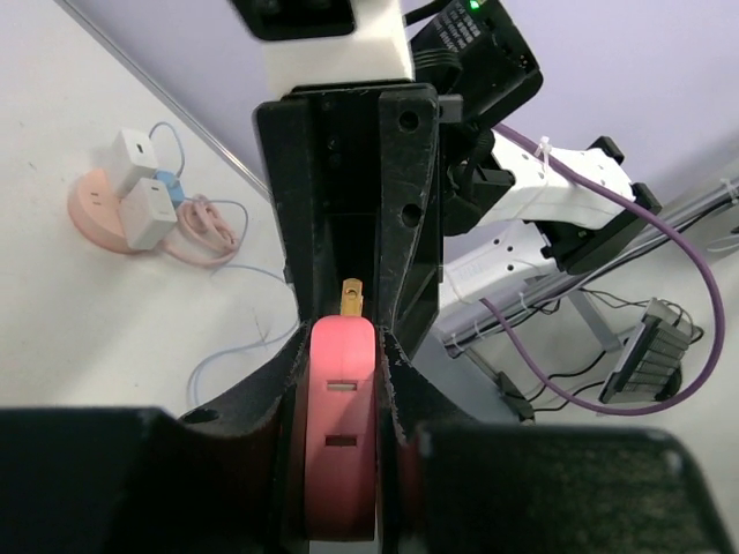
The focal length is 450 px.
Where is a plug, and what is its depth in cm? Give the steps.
Pixel: (147, 214)
Opposite edges: (126, 236), (167, 192)
Span in pixels = √((167 − 126)² + (236 − 192)²) = 60 px
Physical span ≈ 6.5 cm
Distance from the camera = focal length × physical span ÷ span in pixels = 450 × 6.5 ÷ 60 = 48.8 cm
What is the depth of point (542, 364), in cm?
105.4
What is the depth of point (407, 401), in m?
0.084
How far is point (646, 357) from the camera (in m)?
0.649
